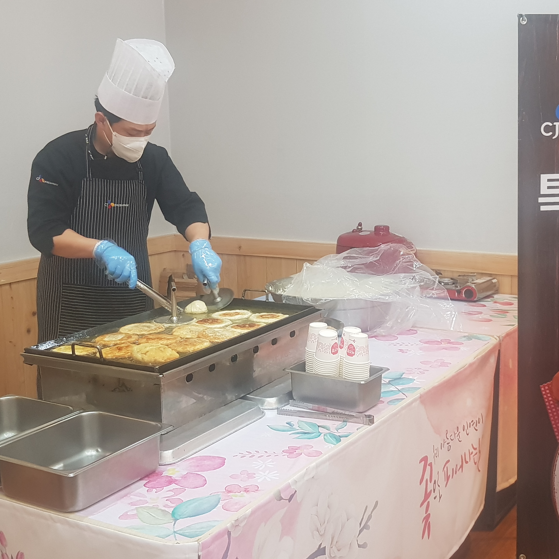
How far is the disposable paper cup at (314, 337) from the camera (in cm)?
156.8
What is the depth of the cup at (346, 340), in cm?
153.4
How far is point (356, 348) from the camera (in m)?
1.45
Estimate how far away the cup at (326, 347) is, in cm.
150.7
